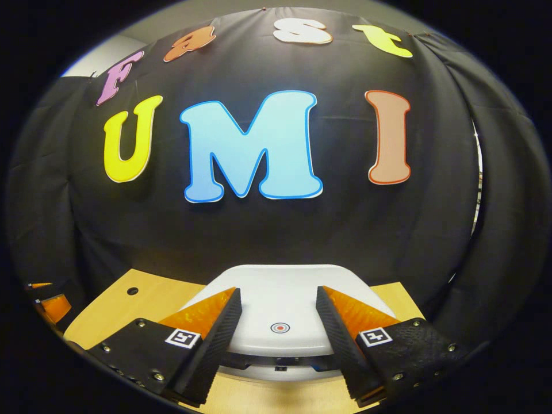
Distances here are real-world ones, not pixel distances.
Q: What is the Euclidean distance between the spot at (275,240) and the spot at (206,91)?
A: Estimated: 48.8 cm.
Q: If I'm looking through this camera, how far away is the spot at (311,136)?
A: 38.5 cm, roughly.
Q: Is it more than 100 cm from the camera to the spot at (140,249)?
A: Nope.
Q: Determine whether the spot at (306,94) or the spot at (275,240) is closer to the camera.
A: It looks like the spot at (306,94) is nearer.
Q: Between the spot at (353,153) and the spot at (211,330), which is nearer the lens?
A: Closer: the spot at (211,330)
Q: Estimate depth: the spot at (206,91).
A: Close to 36.3 cm.
